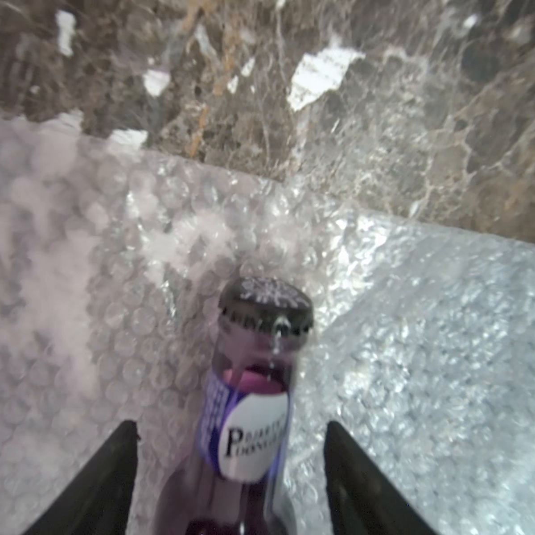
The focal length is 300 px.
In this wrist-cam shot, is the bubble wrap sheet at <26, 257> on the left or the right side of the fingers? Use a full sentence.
In this image, the bubble wrap sheet at <26, 257> sits on the gripper's left.
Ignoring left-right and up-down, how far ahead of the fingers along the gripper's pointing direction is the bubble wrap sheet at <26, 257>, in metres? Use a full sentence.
Ignoring sideways offset, the bubble wrap sheet at <26, 257> is ahead of the fingertips along the tool axis by 0.039 m.
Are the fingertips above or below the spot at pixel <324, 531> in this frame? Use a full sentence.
In the frame, the fingertips are above the spot at pixel <324, 531>.
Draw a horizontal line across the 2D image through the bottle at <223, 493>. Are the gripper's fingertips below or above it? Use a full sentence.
In the 2D image, the gripper's fingertips are above the bottle at <223, 493>.
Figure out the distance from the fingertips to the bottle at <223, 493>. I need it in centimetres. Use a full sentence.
The bottle at <223, 493> is located 1.4 cm from the end effector's fingertips.
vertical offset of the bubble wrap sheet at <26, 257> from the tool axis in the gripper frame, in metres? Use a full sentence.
The up/down move of the end effector in its own frame that lines it up with the bubble wrap sheet at <26, 257> is 0.041 m up.
